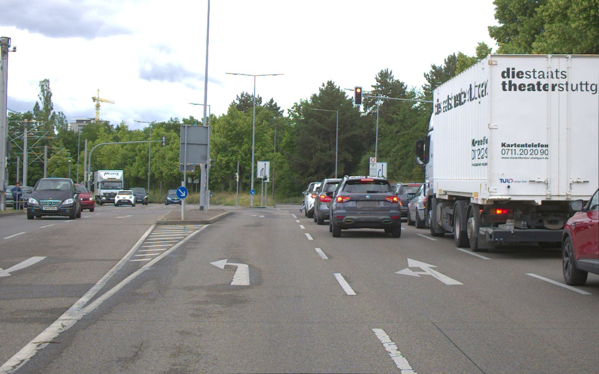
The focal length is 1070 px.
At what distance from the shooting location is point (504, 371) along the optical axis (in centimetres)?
831

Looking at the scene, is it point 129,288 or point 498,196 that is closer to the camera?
point 129,288

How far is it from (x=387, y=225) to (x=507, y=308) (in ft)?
44.6

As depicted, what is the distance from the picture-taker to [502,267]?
1784 centimetres

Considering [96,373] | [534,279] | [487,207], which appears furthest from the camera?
[487,207]

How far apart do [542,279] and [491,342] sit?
6460mm

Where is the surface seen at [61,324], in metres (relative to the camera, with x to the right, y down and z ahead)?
(-2.32, 1.38, 10.52)

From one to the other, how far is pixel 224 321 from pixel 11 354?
2629mm

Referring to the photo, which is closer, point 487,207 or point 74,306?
point 74,306

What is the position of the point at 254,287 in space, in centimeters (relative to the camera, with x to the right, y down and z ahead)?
(-58, 139, 1439)

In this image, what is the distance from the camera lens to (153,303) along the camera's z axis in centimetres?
1243

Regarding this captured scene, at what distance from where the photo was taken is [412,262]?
1867 centimetres

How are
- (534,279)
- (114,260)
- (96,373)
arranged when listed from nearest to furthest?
(96,373)
(534,279)
(114,260)

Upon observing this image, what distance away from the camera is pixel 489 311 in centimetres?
1204

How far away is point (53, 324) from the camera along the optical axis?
10582 millimetres

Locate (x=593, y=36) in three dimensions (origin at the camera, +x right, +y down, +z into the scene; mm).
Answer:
(8712, -4280, 31457)

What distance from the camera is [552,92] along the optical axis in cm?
1903

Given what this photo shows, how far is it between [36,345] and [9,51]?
4219 centimetres

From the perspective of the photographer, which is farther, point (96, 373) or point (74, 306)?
point (74, 306)

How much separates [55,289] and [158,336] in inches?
178

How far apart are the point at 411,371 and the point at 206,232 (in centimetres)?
2020

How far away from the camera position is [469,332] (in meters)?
10.3

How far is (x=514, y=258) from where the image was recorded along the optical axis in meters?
20.1
